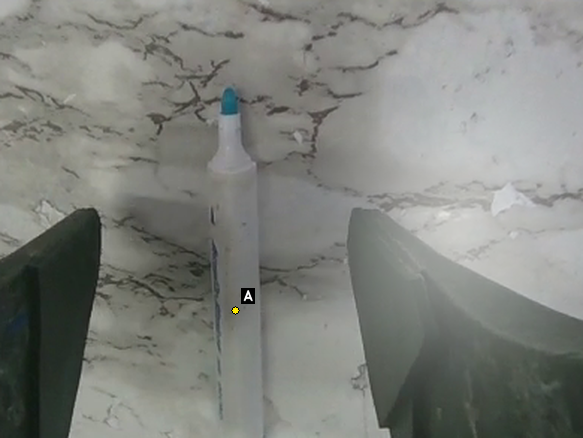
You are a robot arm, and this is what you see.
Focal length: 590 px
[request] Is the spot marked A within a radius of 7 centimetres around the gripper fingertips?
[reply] yes
